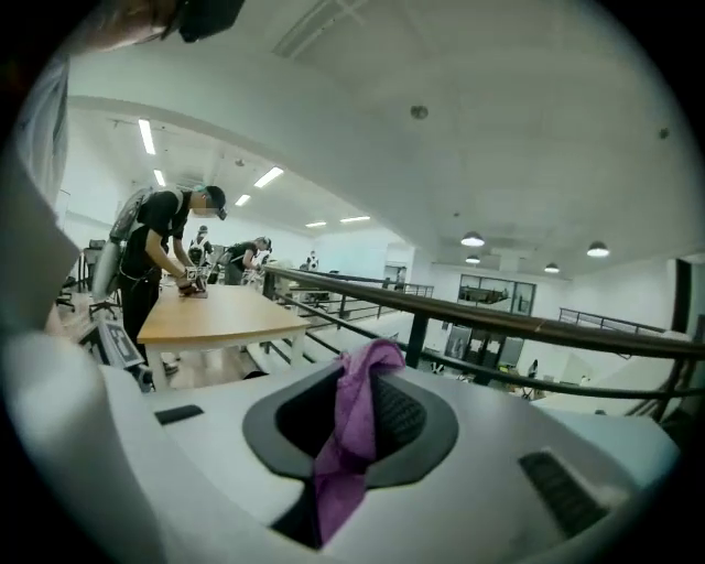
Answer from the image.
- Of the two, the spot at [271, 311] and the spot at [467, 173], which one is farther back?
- The spot at [467, 173]
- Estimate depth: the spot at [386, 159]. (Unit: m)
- 2.41 metres
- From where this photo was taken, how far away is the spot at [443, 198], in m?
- 3.25 metres
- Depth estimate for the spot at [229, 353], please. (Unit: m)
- 1.49 metres
